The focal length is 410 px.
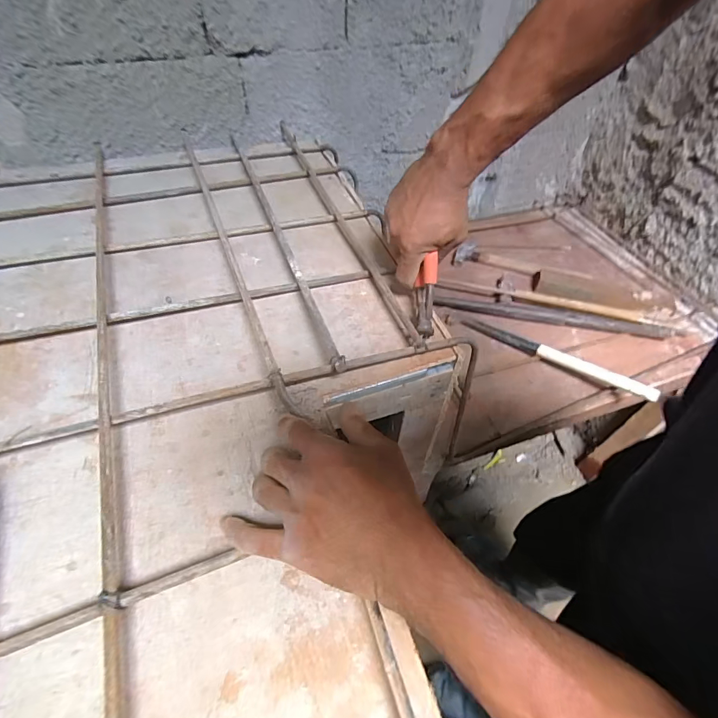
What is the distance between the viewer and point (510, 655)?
242 millimetres

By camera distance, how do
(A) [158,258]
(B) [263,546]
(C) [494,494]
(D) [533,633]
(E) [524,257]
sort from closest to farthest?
1. (D) [533,633]
2. (B) [263,546]
3. (A) [158,258]
4. (E) [524,257]
5. (C) [494,494]

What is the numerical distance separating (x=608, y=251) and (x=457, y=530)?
0.879 m

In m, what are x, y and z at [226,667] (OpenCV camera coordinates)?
(-0.091, 0.212, 0.282)

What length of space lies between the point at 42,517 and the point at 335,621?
0.836 feet

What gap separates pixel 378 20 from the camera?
0.739 m

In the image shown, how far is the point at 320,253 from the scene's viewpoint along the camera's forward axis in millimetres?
581

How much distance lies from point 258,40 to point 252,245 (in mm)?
395

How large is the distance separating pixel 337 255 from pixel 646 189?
2.883 feet

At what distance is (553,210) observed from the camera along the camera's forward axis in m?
1.182

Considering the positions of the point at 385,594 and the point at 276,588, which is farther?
the point at 276,588

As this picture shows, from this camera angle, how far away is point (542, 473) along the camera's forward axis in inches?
54.44

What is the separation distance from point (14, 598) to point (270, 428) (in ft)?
0.732

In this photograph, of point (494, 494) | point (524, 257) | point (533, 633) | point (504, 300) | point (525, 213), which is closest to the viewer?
point (533, 633)

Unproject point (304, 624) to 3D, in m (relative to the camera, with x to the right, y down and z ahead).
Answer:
(-0.040, 0.194, 0.301)

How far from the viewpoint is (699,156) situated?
0.878 metres

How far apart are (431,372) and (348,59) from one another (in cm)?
64.7

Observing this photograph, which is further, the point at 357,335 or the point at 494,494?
the point at 494,494

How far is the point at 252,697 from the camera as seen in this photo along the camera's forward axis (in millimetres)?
273

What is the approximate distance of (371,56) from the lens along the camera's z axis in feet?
2.551

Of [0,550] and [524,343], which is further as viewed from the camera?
[524,343]

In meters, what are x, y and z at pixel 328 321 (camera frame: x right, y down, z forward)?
(-0.037, -0.045, 0.497)

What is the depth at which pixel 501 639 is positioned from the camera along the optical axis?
0.245 meters
